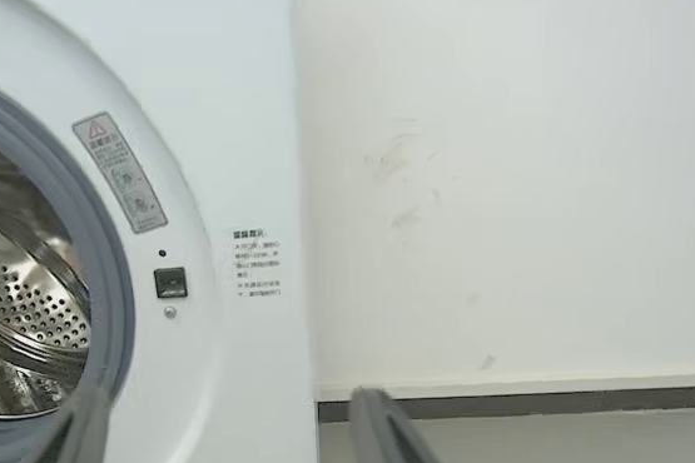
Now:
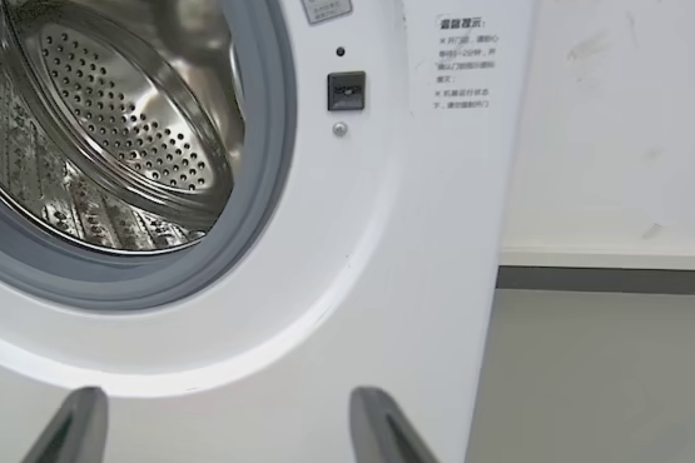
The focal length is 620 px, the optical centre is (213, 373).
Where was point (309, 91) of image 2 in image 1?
[141, 283]
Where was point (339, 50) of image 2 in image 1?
[161, 252]
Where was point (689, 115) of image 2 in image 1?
[499, 267]
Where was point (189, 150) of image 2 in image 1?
[71, 314]
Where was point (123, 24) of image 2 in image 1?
[2, 209]
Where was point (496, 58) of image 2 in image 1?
[280, 258]
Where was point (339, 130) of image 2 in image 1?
[169, 313]
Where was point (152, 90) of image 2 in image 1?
[32, 263]
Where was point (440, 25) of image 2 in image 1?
[233, 235]
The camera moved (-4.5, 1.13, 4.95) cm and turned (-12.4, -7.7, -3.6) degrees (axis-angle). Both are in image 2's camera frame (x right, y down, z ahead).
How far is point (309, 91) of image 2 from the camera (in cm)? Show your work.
In image 1: (141, 283)
Lens distortion: small
With the camera's turn undone = (141, 283) rotated by (12.4, 7.7, 3.6) degrees = (234, 138)
Disparity in x = 234 − 309 = -75 px
Pixels from centre = 234 − 213 = 21 px
Depth = (focal length × move right − pixels from centre × move ahead) ÷ disparity = (620 × (-4.5) − 21 × 4.95) ÷ (-75) = (-2790 − 103.95) ÷ (-75) = -2893.95 ÷ (-75) = 38.6 cm
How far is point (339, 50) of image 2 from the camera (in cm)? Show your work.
In image 1: (161, 252)
Lens distortion: small
With the camera's turn undone = (161, 252) rotated by (12.4, 7.7, 3.6) degrees = (257, 104)
Disparity in x = 257 − 339 = -82 px
Pixels from centre = 257 − 213 = 44 px
Depth = (focal length × move right − pixels from centre × move ahead) ÷ disparity = (620 × (-4.5) − 44 × 4.95) ÷ (-82) = (-2790 − 217.8) ÷ (-82) = -3007.8 ÷ (-82) = 36.7 cm
